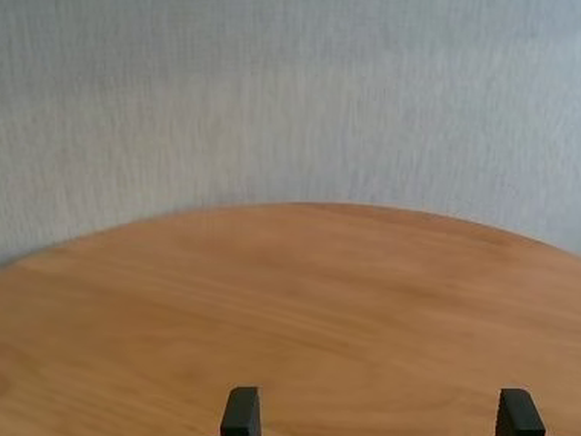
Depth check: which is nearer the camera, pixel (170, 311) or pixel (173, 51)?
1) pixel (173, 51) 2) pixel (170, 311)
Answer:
2)
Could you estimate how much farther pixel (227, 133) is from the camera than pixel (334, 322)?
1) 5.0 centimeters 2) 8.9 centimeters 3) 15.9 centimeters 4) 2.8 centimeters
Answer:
3)
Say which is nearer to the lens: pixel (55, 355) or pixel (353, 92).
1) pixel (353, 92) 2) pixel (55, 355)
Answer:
2)
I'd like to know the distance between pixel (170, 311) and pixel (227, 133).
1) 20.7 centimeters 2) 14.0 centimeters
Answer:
1)
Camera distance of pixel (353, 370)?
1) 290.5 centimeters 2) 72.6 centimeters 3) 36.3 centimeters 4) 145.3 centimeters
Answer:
3)
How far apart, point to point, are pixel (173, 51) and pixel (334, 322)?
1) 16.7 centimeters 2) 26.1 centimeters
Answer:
2)
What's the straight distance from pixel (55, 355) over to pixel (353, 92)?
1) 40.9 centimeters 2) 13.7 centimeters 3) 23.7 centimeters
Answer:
1)
